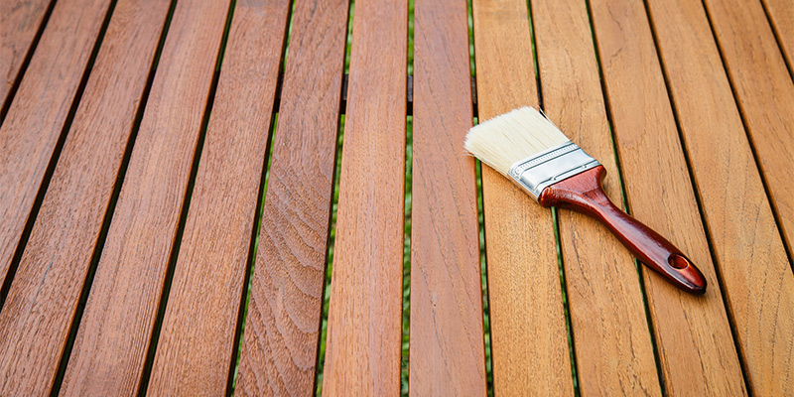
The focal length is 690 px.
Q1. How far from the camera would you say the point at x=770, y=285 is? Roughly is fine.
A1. roughly 0.46 m

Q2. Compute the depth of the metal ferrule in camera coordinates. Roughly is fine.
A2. roughly 0.49 m

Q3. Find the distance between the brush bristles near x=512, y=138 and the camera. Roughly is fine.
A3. roughly 0.51 m

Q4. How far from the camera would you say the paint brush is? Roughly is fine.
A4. roughly 0.48 m

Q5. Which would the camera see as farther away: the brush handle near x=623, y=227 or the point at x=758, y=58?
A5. the point at x=758, y=58

